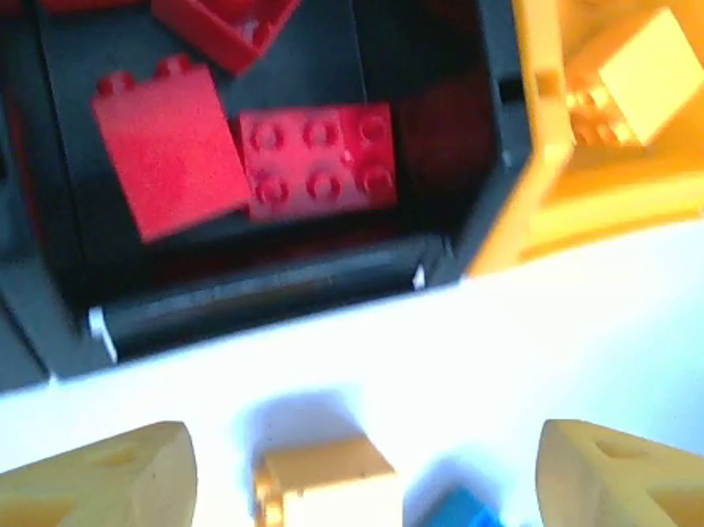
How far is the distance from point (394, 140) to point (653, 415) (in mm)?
176

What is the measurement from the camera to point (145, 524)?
0.08m

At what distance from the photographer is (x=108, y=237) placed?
0.19 meters

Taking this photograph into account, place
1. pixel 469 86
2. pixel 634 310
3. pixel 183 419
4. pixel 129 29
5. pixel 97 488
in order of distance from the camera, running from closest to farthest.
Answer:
pixel 97 488
pixel 469 86
pixel 129 29
pixel 183 419
pixel 634 310

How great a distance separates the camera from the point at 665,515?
0.07m

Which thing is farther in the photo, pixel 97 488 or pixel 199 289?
pixel 199 289

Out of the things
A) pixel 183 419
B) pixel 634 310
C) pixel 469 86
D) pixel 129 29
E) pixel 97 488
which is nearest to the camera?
pixel 97 488

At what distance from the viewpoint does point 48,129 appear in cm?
17.5

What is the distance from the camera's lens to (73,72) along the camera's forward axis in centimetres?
18.0

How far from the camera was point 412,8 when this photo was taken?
0.17 metres

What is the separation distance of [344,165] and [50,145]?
0.09 metres

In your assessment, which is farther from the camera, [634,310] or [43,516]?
[634,310]

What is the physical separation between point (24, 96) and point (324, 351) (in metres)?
0.12

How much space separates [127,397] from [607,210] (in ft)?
0.55

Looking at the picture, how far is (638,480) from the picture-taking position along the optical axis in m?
0.07

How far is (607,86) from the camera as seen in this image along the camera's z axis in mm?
206

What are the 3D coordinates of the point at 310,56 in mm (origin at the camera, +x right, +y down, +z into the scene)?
(-14, -69, 203)

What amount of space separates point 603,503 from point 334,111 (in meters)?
0.14

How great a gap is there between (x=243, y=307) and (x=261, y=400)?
0.186 ft

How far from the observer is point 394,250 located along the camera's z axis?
0.575ft

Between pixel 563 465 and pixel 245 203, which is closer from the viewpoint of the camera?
pixel 563 465

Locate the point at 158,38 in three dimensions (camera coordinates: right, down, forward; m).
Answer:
(-0.059, -0.069, 0.186)

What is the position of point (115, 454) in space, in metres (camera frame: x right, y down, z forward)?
(-0.031, 0.025, 0.083)
